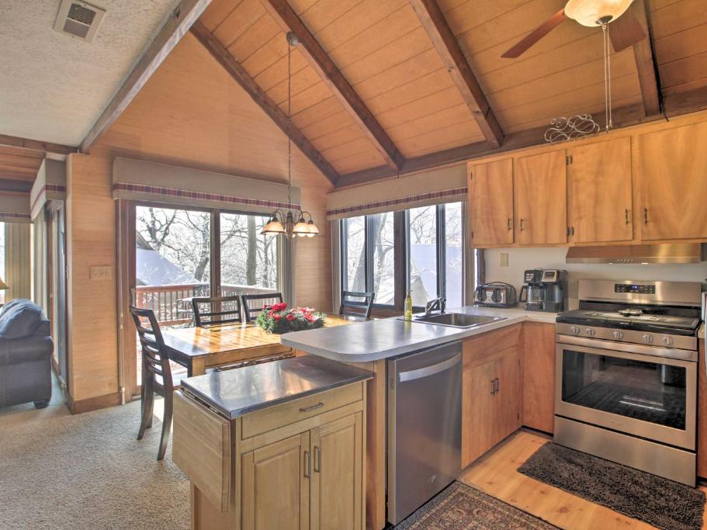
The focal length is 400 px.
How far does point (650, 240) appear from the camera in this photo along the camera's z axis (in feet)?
8.77

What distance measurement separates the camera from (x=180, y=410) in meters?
1.62

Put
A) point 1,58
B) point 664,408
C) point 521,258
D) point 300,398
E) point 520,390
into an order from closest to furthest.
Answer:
point 300,398 < point 1,58 < point 664,408 < point 520,390 < point 521,258

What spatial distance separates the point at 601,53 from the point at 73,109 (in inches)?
145

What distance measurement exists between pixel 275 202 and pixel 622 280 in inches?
137

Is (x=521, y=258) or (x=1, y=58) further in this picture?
(x=521, y=258)

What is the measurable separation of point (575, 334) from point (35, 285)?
22.9 ft

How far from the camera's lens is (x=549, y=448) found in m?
2.75

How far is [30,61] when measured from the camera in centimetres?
207

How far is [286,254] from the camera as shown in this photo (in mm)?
4919

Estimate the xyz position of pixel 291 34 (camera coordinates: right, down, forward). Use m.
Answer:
(-0.54, -2.02, 3.48)

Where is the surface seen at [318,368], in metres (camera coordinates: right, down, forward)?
(-0.17, 0.50, 1.90)

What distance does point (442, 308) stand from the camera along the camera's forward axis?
3.19m

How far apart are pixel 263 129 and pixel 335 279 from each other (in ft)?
6.71

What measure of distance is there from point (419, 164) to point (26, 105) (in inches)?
134

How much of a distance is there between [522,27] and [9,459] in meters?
4.58

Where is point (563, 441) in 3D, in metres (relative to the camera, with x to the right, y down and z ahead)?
(1.45, 1.22, 2.77)

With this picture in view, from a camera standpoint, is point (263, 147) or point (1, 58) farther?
point (263, 147)

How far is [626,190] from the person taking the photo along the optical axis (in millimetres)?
2745

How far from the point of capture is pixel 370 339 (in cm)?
205

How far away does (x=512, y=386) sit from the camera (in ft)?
9.42

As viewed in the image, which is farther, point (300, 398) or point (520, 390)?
point (520, 390)

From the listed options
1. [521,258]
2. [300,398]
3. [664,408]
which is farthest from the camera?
[521,258]
